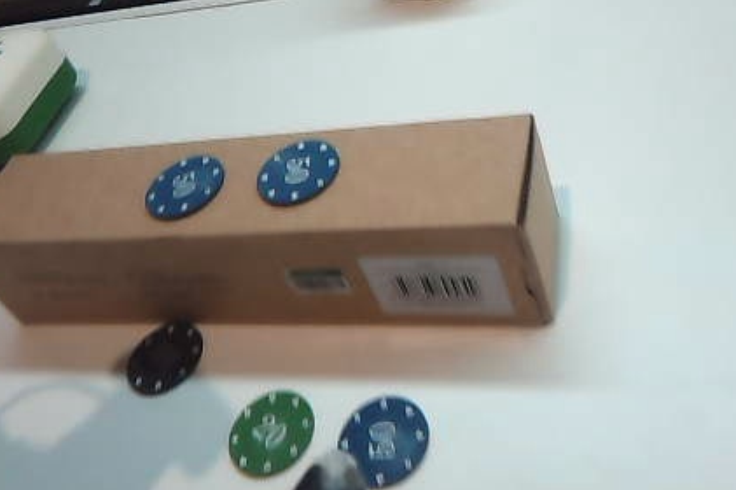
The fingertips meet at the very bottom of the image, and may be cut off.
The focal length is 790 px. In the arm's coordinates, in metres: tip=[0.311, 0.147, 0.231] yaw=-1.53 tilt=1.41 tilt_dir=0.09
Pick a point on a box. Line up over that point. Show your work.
Box: pixel (434, 226)
Where the gripper would land: below the image
Offset right in the image ≈ -0.025 m
Offset up in the image ≈ 0.169 m
Image right, in the arm's axes = (cos(yaw), sin(yaw)) = (cos(-1.53), sin(-1.53)) = (0.041, -0.999)
Image up, in the arm's axes = (-sin(yaw), cos(yaw)) = (0.999, 0.041)
Move = offset right × image right + offset up × image up = -0.025 × (0.041, -0.999) + 0.169 × (0.999, 0.041) = (0.168, 0.032) m
Goal = tip + move = (0.311, 0.147) + (0.168, 0.032) = (0.479, 0.179) m
Distance to move = √(0.168² + 0.032²) = 0.171 m
Lined up before moving (within 0.02 m)? 0.171 ≥ 0.02, so no
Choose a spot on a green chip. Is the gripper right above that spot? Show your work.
Green chip: pixel (275, 427)
Where the gripper would land: below the image
Offset right in the image ≈ -0.117 m
Offset up in the image ≈ 0.135 m
Image right, in the arm's axes = (cos(yaw), sin(yaw)) = (cos(-1.53), sin(-1.53)) = (0.041, -0.999)
Image up, in the arm's axes = (-sin(yaw), cos(yaw)) = (0.999, 0.041)
Move = offset right × image right + offset up × image up = -0.117 × (0.041, -0.999) + 0.135 × (0.999, 0.041) = (0.130, 0.122) m
Goal = tip + move = (0.311, 0.147) + (0.130, 0.122) = (0.441, 0.269) m
Distance to move = √(0.130² + 0.122²) = 0.178 m
Lined up (within 0.02 m)? 0.178 ≥ 0.02, so no
